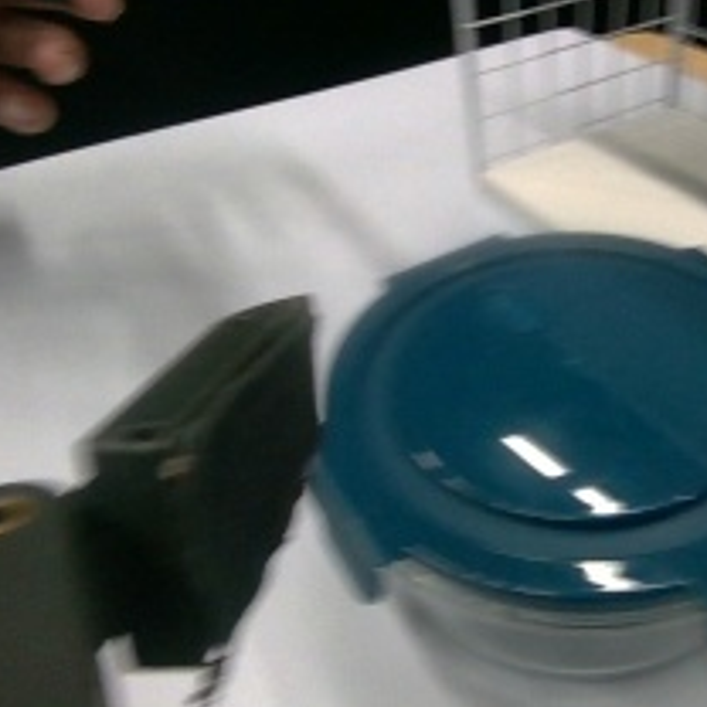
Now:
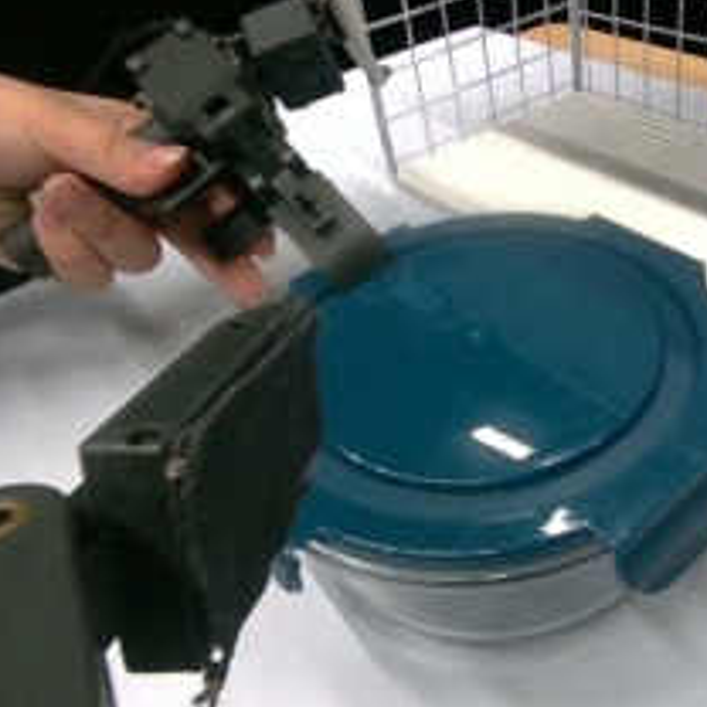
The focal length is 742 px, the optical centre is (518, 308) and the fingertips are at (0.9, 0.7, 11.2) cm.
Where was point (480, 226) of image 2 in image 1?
[576, 244]
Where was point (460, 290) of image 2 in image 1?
[553, 312]
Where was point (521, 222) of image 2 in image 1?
[618, 245]
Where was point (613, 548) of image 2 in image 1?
out of view
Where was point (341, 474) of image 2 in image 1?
[422, 491]
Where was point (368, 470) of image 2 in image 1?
[451, 491]
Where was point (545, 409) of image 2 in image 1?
[636, 452]
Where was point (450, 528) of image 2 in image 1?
[534, 565]
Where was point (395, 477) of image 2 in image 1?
[478, 502]
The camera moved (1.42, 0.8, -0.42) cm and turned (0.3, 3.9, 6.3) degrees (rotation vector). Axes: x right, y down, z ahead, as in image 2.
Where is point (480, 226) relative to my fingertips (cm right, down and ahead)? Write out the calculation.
Match in image 1: (576, 244)
Lens distortion: small
With the camera's turn undone = (576, 244) rotated by (-0.3, -3.9, -6.3) degrees = (518, 245)
Parallax in x = 518 - 480 = 38 px
Pixels from centre = 518 - 518 = 0 px
Depth = (focal length × move right - pixels from centre × move ahead) / parallax = (742 × 1.42 - 0 × (-0.42)) / 38 = (1053.64 - 0) / 38 = 1053.64 / 38 = 27.7 cm
Right of the camera = (x - centre x) × depth / focal length = (480 - 518) × 27.7 / 742 = -1.4 cm
Down from the camera = (y - centre y) × depth / focal length = (226 - 308) × 27.7 / 742 = -3.1 cm
Offset = (right, down, depth) - fingertips = (-1.4, -3.1, 27.7) - (0.9, 0.7, 11.2) = (-2.3, -3.8, 16.5) cm
Between the fingers? no
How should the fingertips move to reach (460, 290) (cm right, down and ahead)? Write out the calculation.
Match in image 1: (553, 312)
Lens distortion: small
With the camera's turn undone = (553, 312) rotated by (-0.3, -3.9, -6.3) degrees = (503, 315)
Parallax in x = 503 - 460 = 43 px
Pixels from centre = 503 - 518 = -15 px
Depth = (focal length × move right - pixels from centre × move ahead) / parallax = (742 × 1.42 - (-15) × (-0.42)) / 43 = (1053.64 - 6.3) / 43 = 1047.34 / 43 = 24.4 cm
Right of the camera = (x - centre x) × depth / focal length = (460 - 518) × 24.4 / 742 = -1.9 cm
Down from the camera = (y - centre y) × depth / focal length = (290 - 308) × 24.4 / 742 = -0.6 cm
Offset = (right, down, depth) - fingertips = (-1.9, -0.6, 24.4) - (0.9, 0.7, 11.2) = (-2.8, -1.3, 13.2) cm
Between the fingers? no
